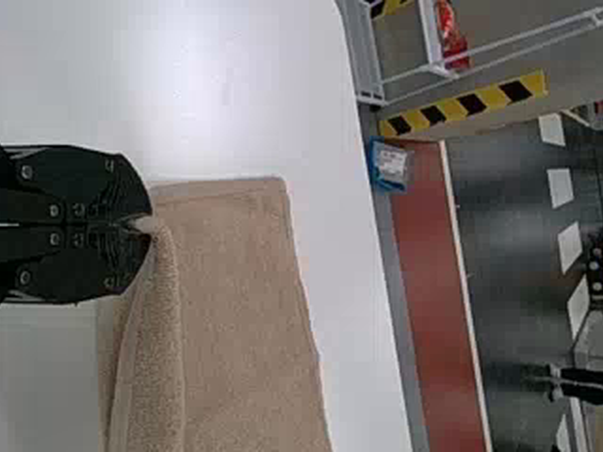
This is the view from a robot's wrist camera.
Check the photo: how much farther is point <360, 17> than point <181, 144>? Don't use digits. Six feet.
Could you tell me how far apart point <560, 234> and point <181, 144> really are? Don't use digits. Twenty-three feet.
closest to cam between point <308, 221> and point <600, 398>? Point <308, 221>.
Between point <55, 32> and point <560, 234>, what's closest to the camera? Point <55, 32>.
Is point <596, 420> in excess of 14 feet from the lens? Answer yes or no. Yes.
